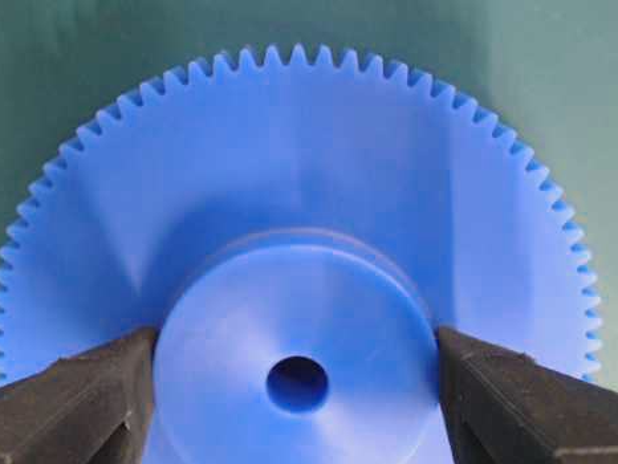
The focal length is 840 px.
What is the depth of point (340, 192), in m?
0.17
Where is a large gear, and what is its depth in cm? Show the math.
Pixel: (299, 212)
Edges: (151, 428), (533, 159)
Size in the image = sqrt((533 - 151)**2 + (428 - 159)**2) = 467 px
Physical size ~ 9.4 cm
Depth = focal length * physical size / size in the image = 840 * 9.4 / 467 = 16.9 cm
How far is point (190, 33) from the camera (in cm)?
16.3
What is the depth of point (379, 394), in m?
0.17
